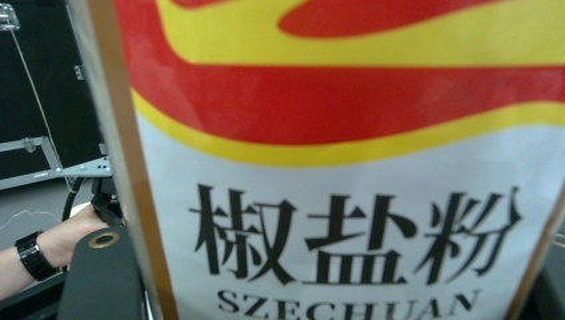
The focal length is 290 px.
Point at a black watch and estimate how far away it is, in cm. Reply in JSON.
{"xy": [40, 270], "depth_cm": 41.7}
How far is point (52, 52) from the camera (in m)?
1.406
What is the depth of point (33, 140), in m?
1.514
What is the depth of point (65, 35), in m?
1.418
